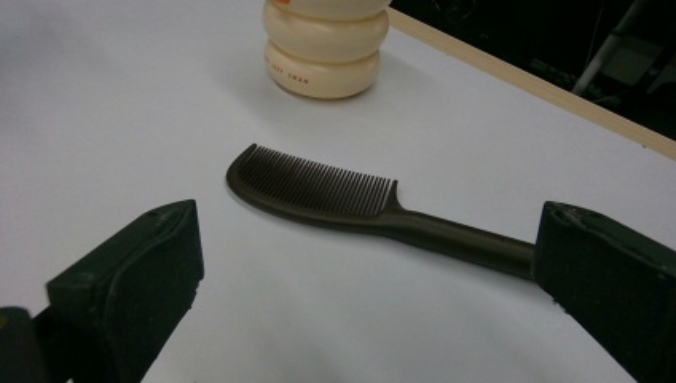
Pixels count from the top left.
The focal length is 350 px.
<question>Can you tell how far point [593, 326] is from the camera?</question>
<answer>About 2.9 inches</answer>
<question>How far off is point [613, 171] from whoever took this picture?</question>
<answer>About 10.4 inches</answer>
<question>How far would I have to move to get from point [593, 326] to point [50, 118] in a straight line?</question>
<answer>About 12.6 inches</answer>
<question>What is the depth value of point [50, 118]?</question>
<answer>About 9.6 inches</answer>
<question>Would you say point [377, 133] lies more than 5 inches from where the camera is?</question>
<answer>Yes</answer>
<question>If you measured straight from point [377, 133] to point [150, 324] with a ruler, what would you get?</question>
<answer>About 8.9 inches</answer>
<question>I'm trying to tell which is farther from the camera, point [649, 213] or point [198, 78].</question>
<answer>Point [198, 78]</answer>
